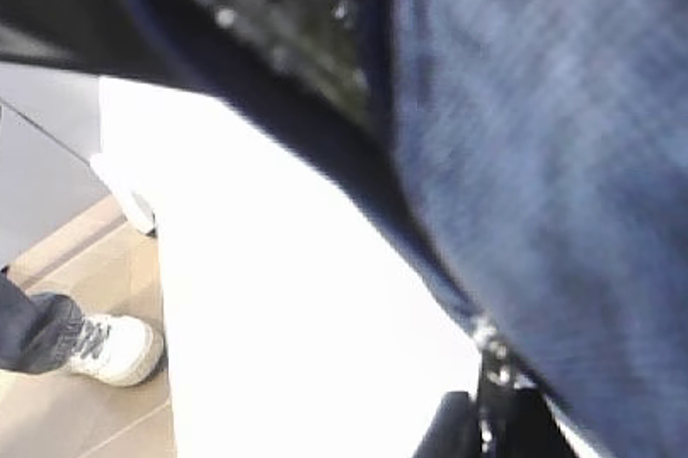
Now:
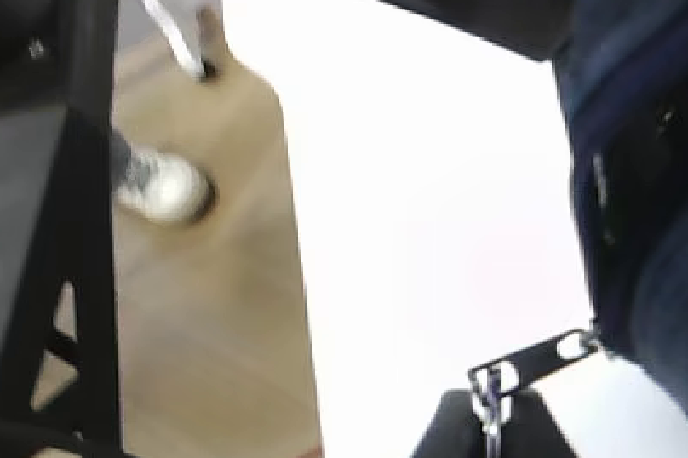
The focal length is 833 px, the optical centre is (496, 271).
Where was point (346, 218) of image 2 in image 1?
[217, 317]
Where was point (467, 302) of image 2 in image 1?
[343, 388]
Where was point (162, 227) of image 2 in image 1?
[117, 390]
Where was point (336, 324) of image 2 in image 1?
[203, 434]
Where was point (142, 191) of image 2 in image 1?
[95, 357]
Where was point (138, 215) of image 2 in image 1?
[92, 381]
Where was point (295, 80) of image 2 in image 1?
[169, 185]
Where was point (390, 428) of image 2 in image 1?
out of view
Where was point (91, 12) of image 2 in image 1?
out of view
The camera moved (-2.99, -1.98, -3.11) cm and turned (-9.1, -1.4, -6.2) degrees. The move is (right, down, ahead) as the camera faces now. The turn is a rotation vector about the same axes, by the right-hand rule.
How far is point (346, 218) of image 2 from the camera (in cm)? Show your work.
Match in image 1: (217, 317)
Lens distortion: small
Without the rotation = (217, 317) rotated by (9.1, 1.4, 6.2) degrees = (242, 155)
Shift in x = 242 - 346 = -104 px
Pixels from centre = 242 - 496 = -254 px
Depth = (focal length * move right - pixels from centre * move ahead) / shift = (833 * (-2.99) - (-254) * (-3.11)) / (-104) = (-2490.67 - 789.94) / (-104) = -3280.61 / (-104) = 31.5 cm
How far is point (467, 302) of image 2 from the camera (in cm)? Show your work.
Match in image 1: (343, 388)
Lens distortion: small
Without the rotation = (343, 388) rotated by (9.1, 1.4, 6.2) degrees = (361, 239)
Shift in x = 361 - 467 = -106 px
Pixels from centre = 361 - 496 = -135 px
Depth = (focal length * move right - pixels from centre * move ahead) / shift = (833 * (-2.99) - (-135) * (-3.11)) / (-106) = (-2490.67 - 419.85) / (-106) = -2910.52 / (-106) = 27.5 cm
